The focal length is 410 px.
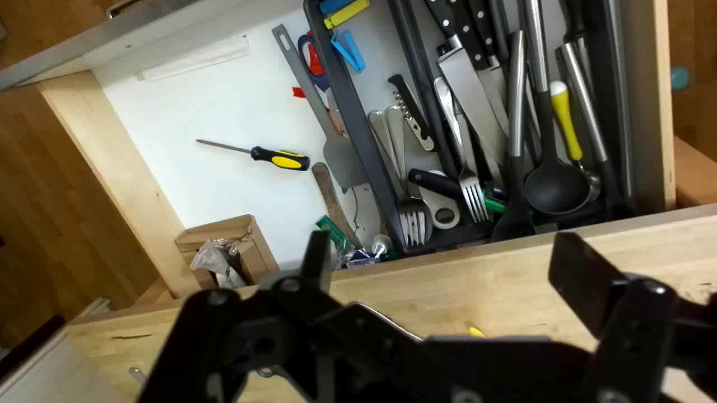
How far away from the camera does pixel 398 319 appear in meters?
0.543

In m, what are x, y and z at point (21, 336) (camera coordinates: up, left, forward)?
(-0.732, 1.867, 2.259)

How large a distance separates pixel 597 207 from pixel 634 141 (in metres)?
0.095

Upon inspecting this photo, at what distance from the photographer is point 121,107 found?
2.243 ft

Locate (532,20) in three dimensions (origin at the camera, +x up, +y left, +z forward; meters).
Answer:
(0.219, -0.206, 0.493)

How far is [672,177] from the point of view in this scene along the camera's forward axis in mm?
487

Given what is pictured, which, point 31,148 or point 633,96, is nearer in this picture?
point 633,96

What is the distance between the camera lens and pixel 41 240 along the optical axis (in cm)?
187.6

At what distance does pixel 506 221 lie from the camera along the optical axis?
592 millimetres

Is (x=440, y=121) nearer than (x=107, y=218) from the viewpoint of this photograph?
Yes

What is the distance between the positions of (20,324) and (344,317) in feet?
9.394

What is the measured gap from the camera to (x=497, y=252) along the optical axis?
0.474 metres

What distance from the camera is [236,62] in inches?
24.10

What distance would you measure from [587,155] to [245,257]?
560 mm

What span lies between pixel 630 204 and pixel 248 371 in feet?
1.959

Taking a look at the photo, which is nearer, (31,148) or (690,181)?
(690,181)

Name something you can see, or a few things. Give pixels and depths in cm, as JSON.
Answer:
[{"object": "black spatula", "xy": [517, 167], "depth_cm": 55.3}, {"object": "screwdriver", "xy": [279, 159], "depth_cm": 64.9}, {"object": "round black ladle", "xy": [557, 187], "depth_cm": 57.5}, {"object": "grey flat turner", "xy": [341, 159], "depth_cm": 64.2}]

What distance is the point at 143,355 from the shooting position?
0.675m
